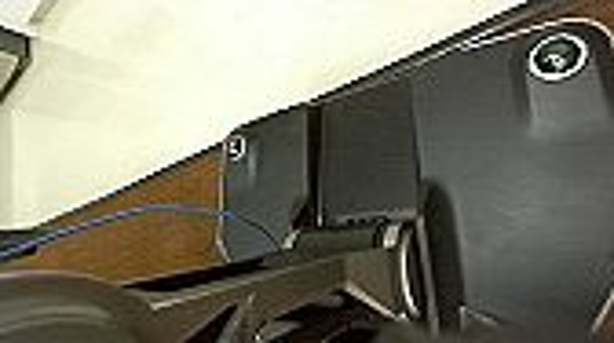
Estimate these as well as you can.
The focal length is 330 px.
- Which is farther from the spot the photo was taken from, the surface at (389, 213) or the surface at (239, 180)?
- The surface at (239, 180).
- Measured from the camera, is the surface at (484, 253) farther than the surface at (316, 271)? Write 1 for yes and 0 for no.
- 1
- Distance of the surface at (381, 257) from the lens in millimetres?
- 363 millimeters.
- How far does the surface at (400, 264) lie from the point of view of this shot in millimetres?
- 381 millimeters.
